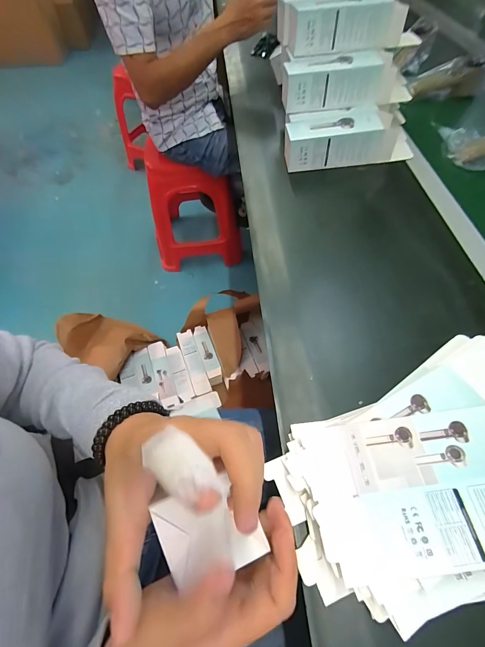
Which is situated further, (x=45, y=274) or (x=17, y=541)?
(x=45, y=274)

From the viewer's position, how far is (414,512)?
245mm

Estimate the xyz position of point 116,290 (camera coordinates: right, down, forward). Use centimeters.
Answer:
(-86.0, -22.8, 202.3)

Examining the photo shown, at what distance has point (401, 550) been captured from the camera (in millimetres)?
233

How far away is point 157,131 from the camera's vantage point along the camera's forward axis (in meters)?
0.966

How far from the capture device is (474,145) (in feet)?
1.775

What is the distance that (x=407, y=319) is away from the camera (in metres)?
0.412

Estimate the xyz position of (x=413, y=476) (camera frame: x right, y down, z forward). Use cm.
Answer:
(14.8, 13.2, 25.8)

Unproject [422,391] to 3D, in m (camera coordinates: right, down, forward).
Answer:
(0.180, 0.067, 0.297)

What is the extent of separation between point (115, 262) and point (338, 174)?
5.586 feet

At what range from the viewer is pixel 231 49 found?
0.841m

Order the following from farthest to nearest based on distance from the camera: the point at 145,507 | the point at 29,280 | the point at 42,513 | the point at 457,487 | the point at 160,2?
the point at 29,280 > the point at 160,2 > the point at 457,487 > the point at 42,513 > the point at 145,507

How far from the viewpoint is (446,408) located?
28.7cm

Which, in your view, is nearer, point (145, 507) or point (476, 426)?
point (145, 507)

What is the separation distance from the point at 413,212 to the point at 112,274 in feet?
6.212

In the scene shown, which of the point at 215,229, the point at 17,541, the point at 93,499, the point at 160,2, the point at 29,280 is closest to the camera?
the point at 17,541

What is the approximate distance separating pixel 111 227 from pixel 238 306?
113.8 centimetres

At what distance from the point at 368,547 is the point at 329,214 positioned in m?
0.453

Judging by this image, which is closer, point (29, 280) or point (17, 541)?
point (17, 541)

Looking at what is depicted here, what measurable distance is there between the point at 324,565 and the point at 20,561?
0.229 meters

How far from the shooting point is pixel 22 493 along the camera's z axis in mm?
212

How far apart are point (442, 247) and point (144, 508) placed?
1.564 feet

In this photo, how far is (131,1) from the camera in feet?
2.170
